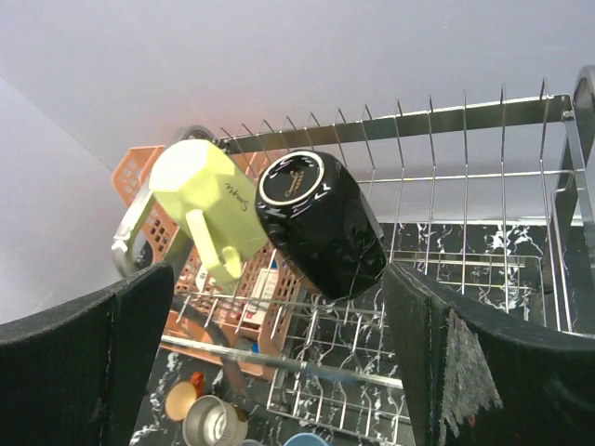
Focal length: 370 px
Q1. If paper is unrolled rightward across the image from beyond both, which of the pale yellow mug seen at (199, 186) or the black mug seen at (314, 214) vanishes under it second?
A1. the black mug

Q2. Taking error as where the robot ended minus where it should be, in image x increasing rightward: if it should be at the black mug seen at (314, 214) but ended at the pale yellow mug seen at (199, 186), is the error negative or positive?
A2. negative

